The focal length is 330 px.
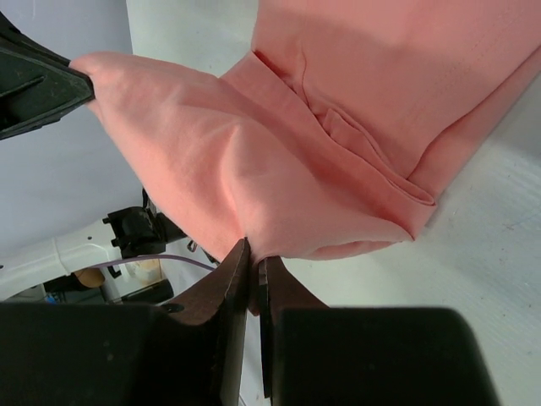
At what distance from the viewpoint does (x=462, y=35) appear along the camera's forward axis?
6.62 inches

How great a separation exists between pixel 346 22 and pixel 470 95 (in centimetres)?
9.8

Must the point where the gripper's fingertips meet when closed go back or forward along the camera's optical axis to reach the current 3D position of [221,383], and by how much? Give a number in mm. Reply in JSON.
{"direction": "back", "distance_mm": 91}

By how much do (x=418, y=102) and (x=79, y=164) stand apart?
814mm

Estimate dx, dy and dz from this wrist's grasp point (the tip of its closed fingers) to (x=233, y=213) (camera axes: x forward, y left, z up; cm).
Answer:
(1.2, 1.2, 1.4)

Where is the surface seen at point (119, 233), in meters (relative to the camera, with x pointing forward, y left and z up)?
(0.559, 0.256, -0.042)

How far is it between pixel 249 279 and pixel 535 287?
0.175 metres

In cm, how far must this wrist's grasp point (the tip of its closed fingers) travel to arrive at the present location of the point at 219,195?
3.7

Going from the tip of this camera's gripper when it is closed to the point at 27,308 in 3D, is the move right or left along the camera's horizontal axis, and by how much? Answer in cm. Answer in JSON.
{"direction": "left", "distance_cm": 1.9}

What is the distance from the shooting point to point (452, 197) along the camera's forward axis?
20.4 centimetres

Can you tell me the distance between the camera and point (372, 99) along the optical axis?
21.8cm

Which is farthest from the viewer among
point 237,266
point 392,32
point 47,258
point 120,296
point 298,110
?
point 120,296

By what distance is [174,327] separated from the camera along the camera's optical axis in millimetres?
34

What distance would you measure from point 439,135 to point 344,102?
0.072 metres

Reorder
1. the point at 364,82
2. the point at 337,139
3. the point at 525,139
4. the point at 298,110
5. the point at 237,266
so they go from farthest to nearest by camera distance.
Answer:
the point at 298,110, the point at 337,139, the point at 364,82, the point at 525,139, the point at 237,266

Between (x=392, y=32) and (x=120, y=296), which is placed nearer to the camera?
(x=392, y=32)

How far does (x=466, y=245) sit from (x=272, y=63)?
0.207 m

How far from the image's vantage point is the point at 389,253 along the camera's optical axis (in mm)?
261

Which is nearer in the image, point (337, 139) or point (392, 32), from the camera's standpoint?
point (392, 32)

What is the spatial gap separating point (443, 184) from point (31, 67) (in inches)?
11.08

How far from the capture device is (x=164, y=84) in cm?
21.1

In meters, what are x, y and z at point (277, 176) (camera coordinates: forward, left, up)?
(0.161, -0.003, 0.015)

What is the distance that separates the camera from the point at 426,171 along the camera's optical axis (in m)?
0.205

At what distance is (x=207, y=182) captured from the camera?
0.176 metres

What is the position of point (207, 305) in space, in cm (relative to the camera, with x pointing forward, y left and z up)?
(7.4, 1.4, -2.2)

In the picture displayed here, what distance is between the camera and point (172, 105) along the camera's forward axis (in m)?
0.201

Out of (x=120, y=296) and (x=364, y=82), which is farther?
(x=120, y=296)
